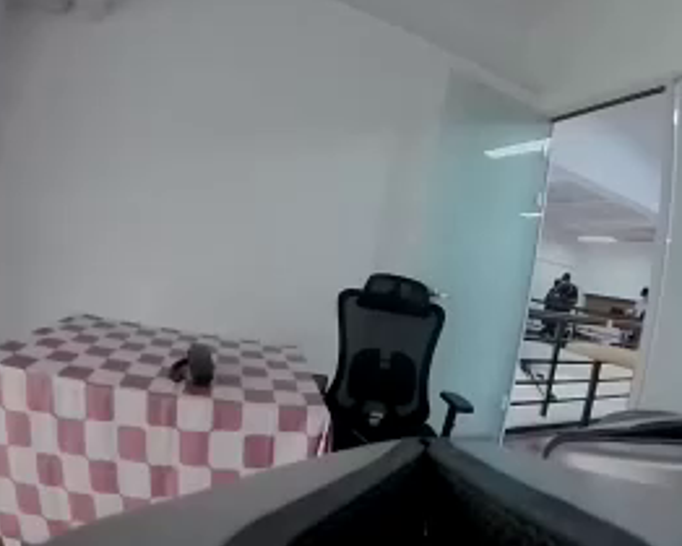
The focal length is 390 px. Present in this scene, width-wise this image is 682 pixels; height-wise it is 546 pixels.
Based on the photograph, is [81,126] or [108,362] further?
[81,126]

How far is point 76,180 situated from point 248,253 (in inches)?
34.59

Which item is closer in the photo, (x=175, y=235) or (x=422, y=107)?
(x=175, y=235)

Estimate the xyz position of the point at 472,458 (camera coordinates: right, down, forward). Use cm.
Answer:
(3.4, 5.1, 9.6)

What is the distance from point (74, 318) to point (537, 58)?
10.305 feet

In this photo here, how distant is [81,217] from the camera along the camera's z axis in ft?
5.593

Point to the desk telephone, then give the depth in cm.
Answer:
(191, 362), 93.8 cm

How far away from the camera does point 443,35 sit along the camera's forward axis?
2.209 meters

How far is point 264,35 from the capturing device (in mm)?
1844

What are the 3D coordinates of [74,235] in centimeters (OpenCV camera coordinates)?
(-123.8, -15.7, 170.2)

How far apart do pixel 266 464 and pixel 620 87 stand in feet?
8.253

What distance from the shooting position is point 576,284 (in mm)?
2920

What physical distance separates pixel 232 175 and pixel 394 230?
0.889 m

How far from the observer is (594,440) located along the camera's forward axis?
4.73 inches

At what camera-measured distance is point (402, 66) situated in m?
2.062

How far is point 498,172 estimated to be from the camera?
225.2 centimetres

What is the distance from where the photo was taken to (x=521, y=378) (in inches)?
111.75

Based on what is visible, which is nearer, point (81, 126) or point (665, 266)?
point (665, 266)
